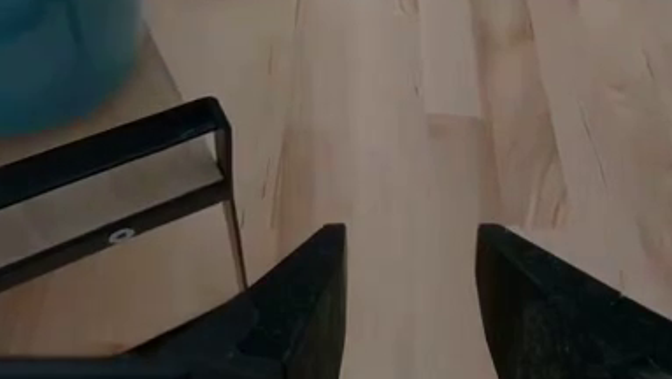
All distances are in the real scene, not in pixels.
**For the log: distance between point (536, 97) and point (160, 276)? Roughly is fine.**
Approx. 280 mm

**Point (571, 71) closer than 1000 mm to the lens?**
Yes

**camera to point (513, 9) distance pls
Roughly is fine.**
Approx. 441 mm

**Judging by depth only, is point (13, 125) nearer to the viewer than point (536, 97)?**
Yes

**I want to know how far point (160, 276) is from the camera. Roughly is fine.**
Approx. 311 mm

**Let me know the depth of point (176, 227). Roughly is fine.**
Approx. 325 mm

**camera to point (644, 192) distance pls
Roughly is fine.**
Approx. 378 mm

